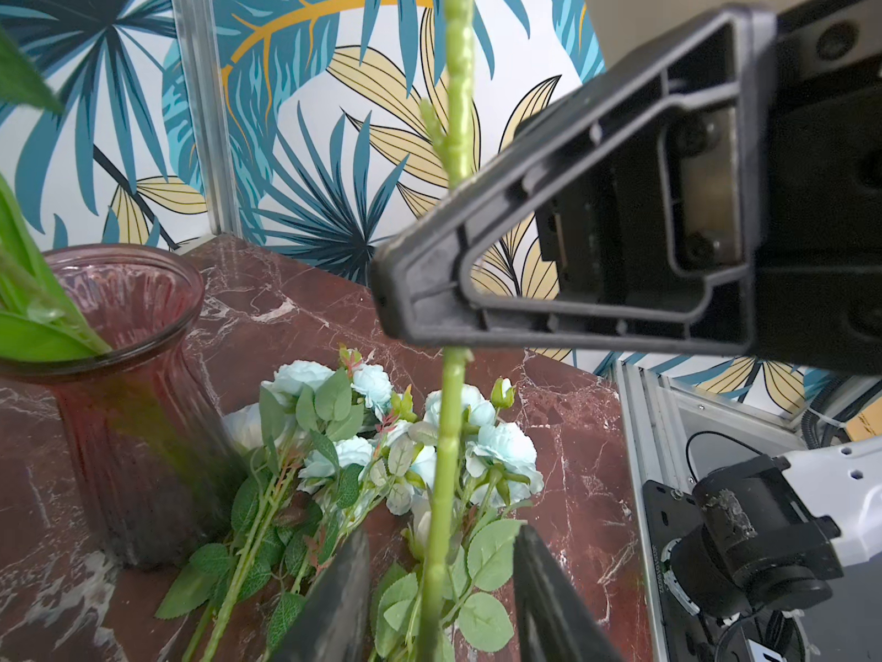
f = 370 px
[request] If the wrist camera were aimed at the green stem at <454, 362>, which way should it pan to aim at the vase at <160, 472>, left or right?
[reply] left
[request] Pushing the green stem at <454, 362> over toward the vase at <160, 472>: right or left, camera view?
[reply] left
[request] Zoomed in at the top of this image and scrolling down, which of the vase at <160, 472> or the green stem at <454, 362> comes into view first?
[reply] the green stem
